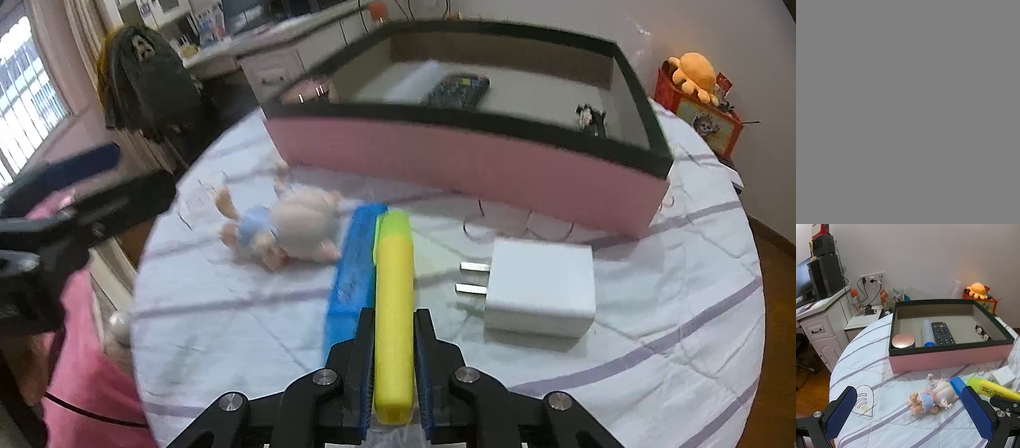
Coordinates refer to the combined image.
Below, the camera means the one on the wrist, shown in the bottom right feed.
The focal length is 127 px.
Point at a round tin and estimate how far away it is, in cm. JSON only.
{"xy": [903, 340], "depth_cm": 24.2}
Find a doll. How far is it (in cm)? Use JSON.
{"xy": [931, 398], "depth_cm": 18.3}
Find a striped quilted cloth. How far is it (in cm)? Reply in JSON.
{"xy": [902, 441], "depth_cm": 15.1}
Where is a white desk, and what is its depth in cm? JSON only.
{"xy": [814, 322], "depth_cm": 73.0}
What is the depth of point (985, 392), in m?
0.17
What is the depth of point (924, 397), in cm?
18.3
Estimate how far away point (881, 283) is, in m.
1.08
